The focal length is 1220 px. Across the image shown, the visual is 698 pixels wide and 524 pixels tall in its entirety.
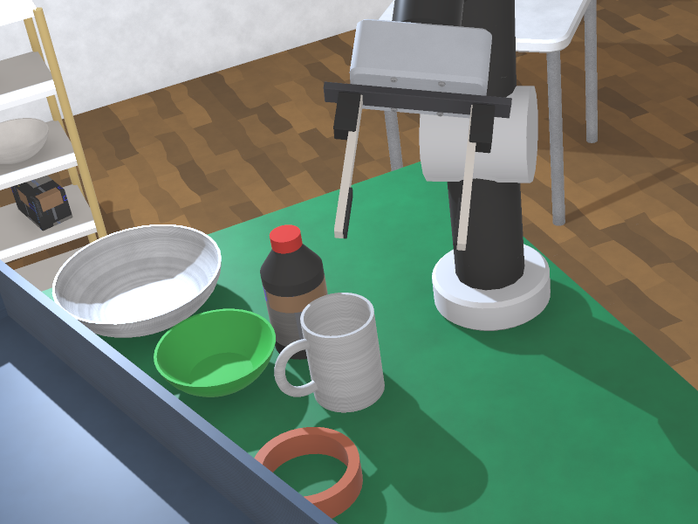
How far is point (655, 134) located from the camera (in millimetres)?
3047

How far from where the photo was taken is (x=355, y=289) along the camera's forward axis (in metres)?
1.296

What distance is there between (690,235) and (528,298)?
5.213 feet

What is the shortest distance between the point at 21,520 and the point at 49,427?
0.120m

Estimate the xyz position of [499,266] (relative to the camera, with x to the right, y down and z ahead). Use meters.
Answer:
(0.147, 0.005, 1.191)

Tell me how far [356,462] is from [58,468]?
284 millimetres

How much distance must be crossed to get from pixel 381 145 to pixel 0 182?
1171 mm

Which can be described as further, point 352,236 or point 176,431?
point 352,236

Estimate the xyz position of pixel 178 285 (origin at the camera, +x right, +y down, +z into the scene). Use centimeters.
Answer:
(-18.7, 2.5, 133.6)

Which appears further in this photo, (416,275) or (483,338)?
(416,275)

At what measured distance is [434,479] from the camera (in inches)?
41.41

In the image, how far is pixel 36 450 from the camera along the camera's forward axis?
1.144 m

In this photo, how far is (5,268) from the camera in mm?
1277

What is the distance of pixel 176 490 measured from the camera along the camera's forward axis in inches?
42.36

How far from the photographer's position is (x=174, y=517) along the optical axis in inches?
41.31

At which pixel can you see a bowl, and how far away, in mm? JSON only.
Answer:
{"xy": [139, 279], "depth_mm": 1354}

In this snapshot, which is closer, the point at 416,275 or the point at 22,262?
the point at 416,275

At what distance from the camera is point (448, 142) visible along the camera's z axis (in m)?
1.110
